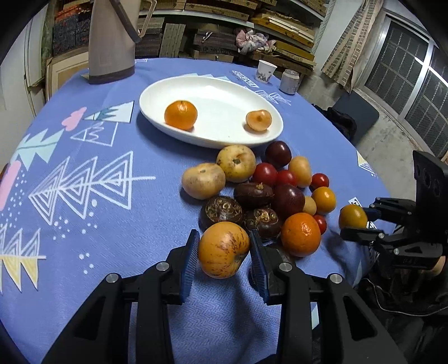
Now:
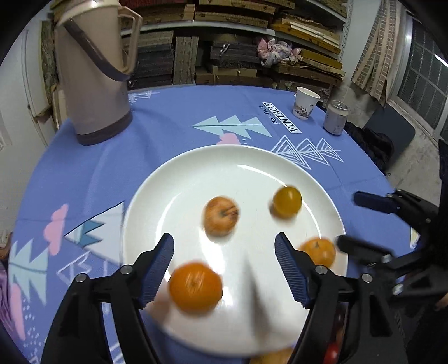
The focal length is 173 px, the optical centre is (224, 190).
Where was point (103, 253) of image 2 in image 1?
[115, 120]
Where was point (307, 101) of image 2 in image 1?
[266, 69]
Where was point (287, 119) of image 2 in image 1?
[249, 80]
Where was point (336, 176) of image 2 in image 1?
[282, 108]
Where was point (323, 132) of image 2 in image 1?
[278, 91]
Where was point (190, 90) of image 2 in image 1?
[177, 60]
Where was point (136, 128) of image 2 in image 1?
[139, 74]
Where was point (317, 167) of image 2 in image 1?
hidden
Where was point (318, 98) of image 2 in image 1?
[275, 67]
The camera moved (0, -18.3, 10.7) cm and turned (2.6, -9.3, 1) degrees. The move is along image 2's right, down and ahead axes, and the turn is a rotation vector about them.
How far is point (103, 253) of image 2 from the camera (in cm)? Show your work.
In image 1: (115, 120)
Lens distortion: too large to triangulate
Depth by eye: about 16.0 cm
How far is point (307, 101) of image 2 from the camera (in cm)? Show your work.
In image 1: (266, 69)
Lens distortion: too large to triangulate
Depth by eye: about 38.8 cm
